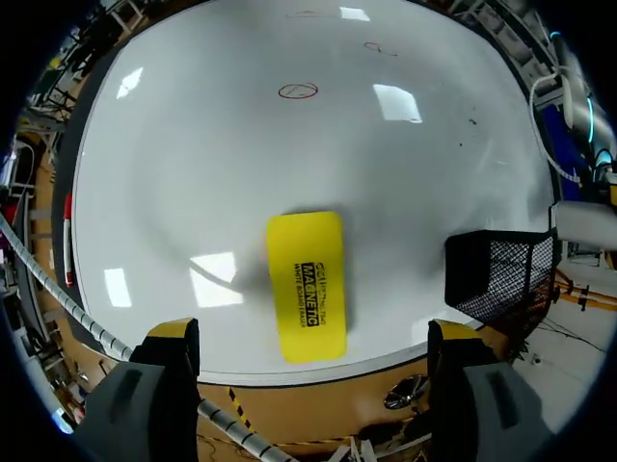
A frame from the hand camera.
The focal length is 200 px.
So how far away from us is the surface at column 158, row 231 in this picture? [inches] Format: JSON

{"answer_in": 5.7}

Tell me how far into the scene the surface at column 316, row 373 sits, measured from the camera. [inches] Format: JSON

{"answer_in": 6.3}

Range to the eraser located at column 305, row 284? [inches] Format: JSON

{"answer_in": 5.1}

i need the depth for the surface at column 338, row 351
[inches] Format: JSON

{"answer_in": 5.2}

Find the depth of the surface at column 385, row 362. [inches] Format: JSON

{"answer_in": 6.6}

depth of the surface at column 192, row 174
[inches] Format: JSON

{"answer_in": 5.8}

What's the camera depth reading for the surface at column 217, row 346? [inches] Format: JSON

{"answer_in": 6.0}

